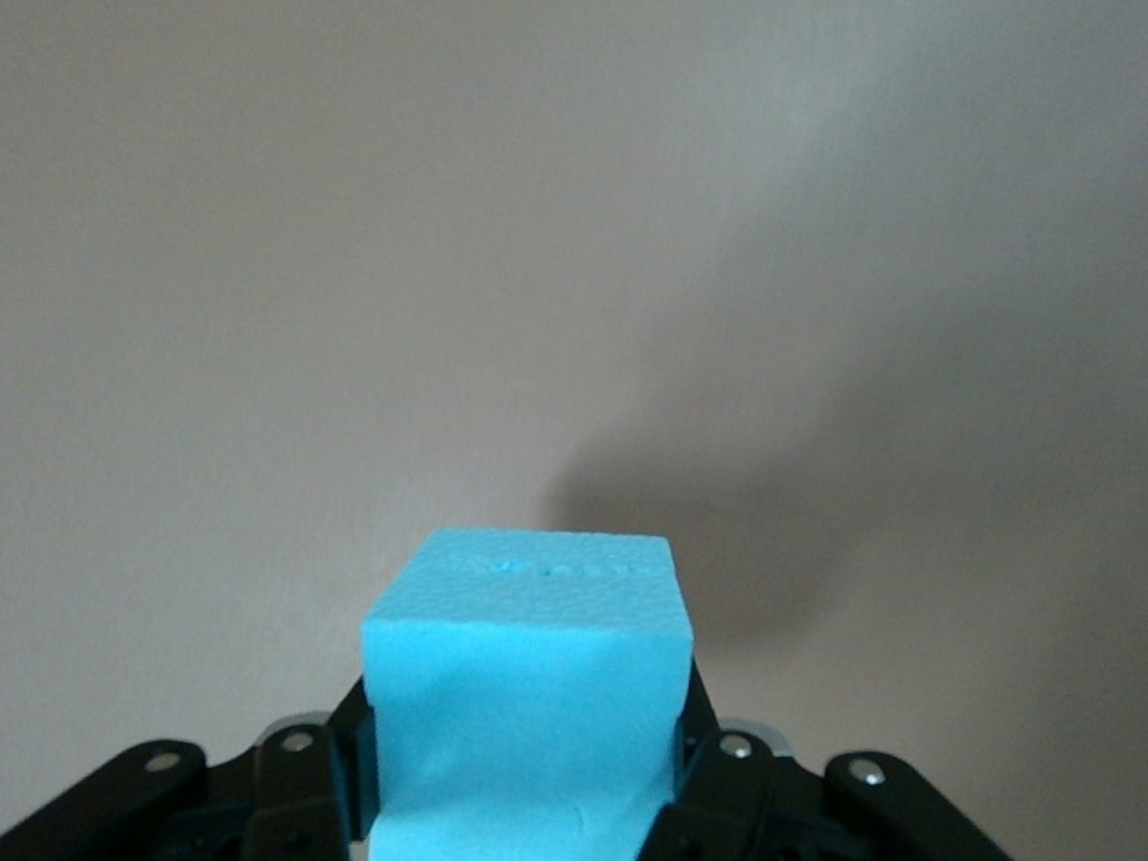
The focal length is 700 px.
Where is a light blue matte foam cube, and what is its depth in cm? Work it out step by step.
Position in the image: (528, 655)
Opposite edges: (368, 695), (684, 695)
Size in pixels = 684 - 368 = 316 px
True size ~ 5.8 cm
Depth = focal length * true size / size in pixels = 700 * 5.8 / 316 = 12.8 cm
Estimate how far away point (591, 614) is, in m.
0.13
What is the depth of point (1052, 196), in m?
0.21
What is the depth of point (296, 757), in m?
0.11
